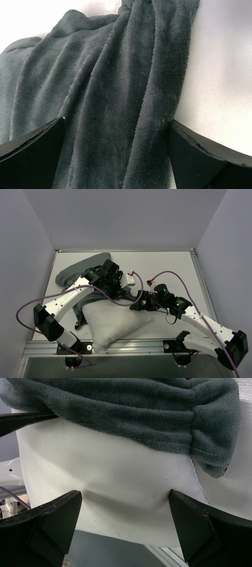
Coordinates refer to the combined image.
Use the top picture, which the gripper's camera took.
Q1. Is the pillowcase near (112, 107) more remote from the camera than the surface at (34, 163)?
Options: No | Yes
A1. Yes

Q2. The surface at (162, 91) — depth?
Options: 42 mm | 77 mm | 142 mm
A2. 142 mm

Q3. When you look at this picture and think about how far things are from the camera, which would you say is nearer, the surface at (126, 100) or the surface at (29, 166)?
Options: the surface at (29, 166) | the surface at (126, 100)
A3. the surface at (29, 166)

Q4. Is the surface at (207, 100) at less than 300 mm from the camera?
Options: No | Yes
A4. Yes

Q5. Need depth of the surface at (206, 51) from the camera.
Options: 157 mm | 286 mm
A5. 157 mm

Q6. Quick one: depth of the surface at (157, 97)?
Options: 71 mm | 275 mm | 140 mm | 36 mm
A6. 140 mm

